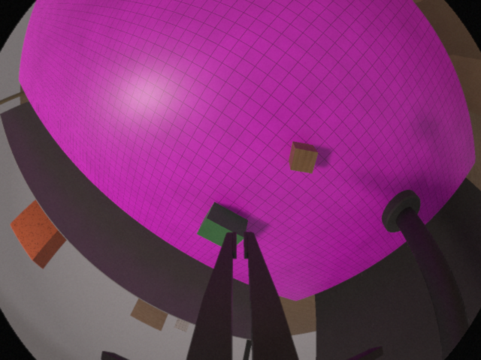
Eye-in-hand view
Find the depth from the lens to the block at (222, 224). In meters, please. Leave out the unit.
0.246

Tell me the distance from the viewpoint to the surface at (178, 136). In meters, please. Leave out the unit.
0.225

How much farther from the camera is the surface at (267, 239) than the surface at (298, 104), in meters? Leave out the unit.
0.120

